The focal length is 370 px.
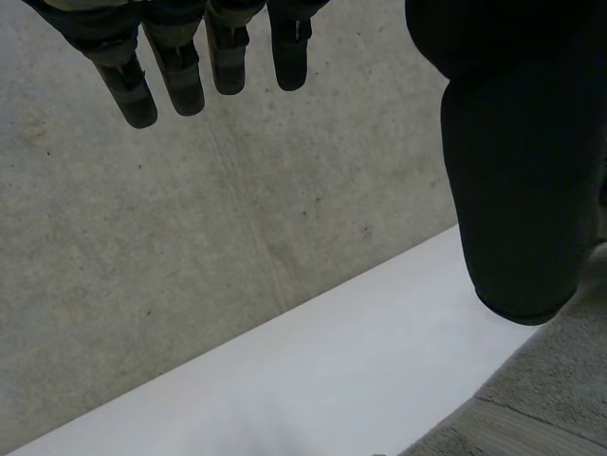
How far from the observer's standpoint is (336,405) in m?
0.351

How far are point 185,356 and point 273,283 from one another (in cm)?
18.7

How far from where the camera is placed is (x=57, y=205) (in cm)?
53.4

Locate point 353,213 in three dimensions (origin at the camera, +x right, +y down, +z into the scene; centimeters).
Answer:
(9.5, -3.5, 72.7)

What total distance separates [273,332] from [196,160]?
307 mm

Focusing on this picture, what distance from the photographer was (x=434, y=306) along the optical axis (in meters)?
0.472

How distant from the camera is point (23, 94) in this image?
0.519 m

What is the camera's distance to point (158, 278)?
0.588 metres

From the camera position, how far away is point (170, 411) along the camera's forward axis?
468 millimetres

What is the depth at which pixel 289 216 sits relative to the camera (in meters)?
0.675

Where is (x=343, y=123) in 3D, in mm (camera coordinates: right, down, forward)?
(76, -207, 719)

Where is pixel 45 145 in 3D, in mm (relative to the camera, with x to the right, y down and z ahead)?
(-370, -122, 529)

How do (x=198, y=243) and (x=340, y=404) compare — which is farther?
(x=198, y=243)

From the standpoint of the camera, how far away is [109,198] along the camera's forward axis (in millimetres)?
561

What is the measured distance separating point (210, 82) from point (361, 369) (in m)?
0.505

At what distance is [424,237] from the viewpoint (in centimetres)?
79.5

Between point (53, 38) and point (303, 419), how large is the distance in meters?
0.610

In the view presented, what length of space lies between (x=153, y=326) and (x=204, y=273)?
0.113m

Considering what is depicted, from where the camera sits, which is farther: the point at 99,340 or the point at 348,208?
the point at 348,208

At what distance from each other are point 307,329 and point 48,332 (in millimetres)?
373

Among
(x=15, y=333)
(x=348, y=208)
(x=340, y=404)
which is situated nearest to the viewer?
(x=340, y=404)

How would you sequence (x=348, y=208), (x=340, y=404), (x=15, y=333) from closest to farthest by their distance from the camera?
(x=340, y=404) < (x=15, y=333) < (x=348, y=208)

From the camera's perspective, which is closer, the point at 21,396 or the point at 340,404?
the point at 340,404
